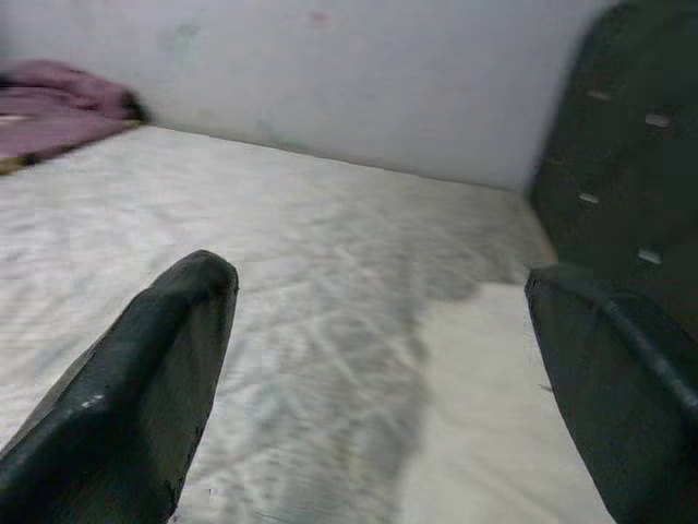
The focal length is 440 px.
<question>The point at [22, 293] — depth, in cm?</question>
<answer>70.8 centimetres</answer>
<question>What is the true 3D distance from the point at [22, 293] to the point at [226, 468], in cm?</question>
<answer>46.6 centimetres</answer>
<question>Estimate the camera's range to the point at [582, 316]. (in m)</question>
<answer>0.079 metres</answer>
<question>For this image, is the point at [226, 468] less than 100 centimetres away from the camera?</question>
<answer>yes</answer>
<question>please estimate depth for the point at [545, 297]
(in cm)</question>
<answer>9.5 centimetres</answer>
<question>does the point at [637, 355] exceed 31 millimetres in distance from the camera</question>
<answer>yes</answer>
